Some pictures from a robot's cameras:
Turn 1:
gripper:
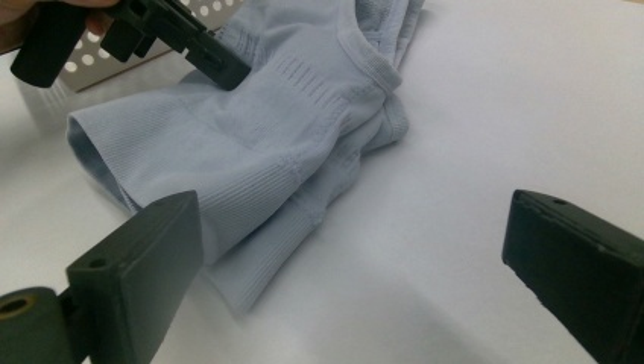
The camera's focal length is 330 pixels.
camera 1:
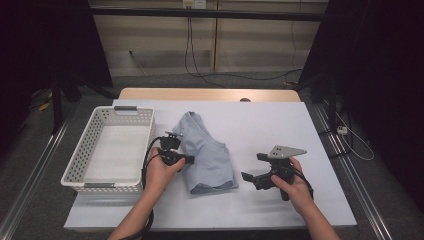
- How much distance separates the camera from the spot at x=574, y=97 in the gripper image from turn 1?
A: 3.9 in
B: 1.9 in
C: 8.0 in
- C
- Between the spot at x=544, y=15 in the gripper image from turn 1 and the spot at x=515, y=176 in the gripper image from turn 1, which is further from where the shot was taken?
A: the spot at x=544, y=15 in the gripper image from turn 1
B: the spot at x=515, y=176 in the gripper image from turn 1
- A
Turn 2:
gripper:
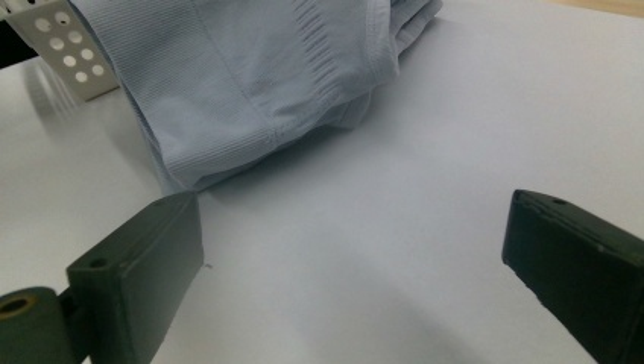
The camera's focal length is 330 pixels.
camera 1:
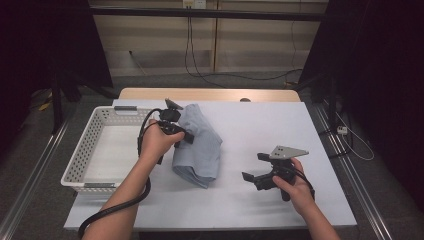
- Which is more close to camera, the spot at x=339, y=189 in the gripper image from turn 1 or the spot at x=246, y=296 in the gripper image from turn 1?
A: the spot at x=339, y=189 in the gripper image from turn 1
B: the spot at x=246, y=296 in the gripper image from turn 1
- B
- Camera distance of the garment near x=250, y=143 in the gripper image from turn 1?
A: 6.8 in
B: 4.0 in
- A
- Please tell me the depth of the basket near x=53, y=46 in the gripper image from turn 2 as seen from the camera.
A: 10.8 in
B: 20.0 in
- A
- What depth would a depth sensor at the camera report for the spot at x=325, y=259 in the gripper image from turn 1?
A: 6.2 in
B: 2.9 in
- A
